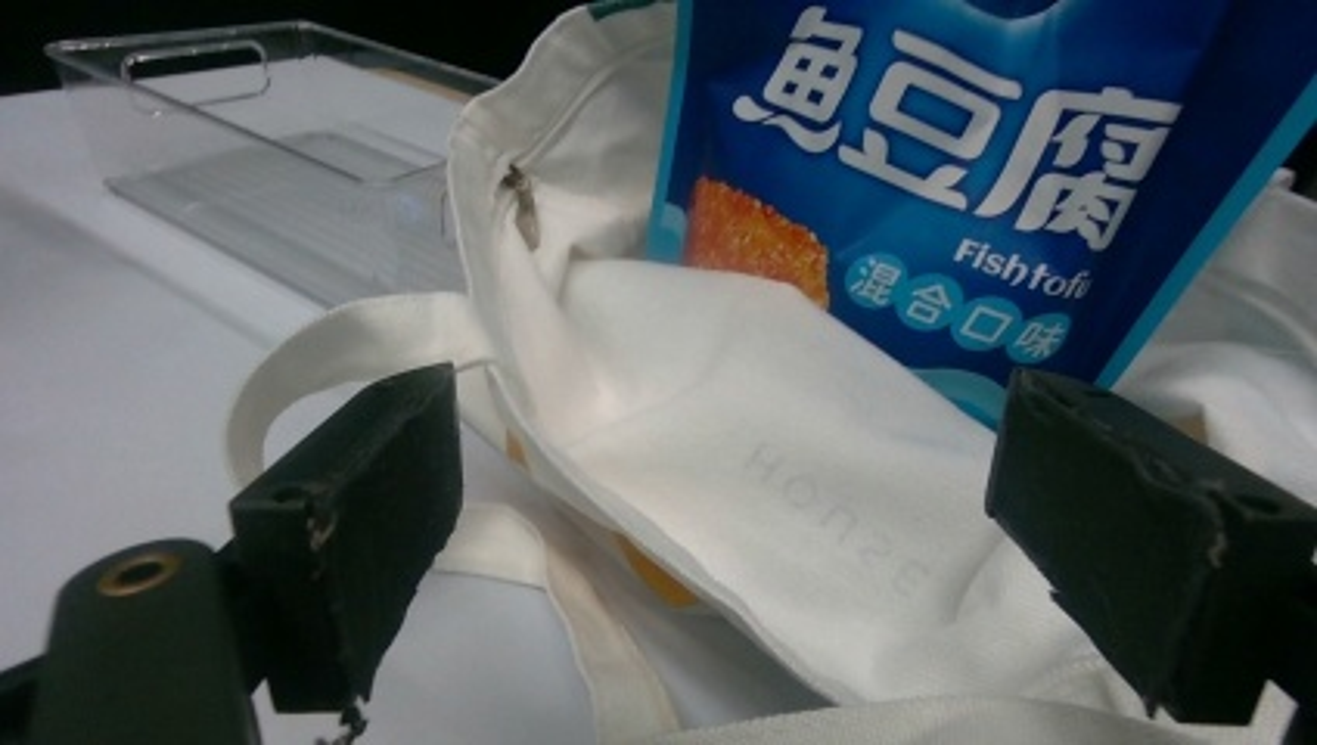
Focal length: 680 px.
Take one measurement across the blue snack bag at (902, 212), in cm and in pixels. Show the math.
Real size ≈ 17.0 cm
Edge pixels: (653, 212), (1240, 212)
Size in pixels = 1240 − 653 = 587 px
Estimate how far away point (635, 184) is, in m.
0.294
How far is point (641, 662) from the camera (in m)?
0.187
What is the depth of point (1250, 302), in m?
0.195
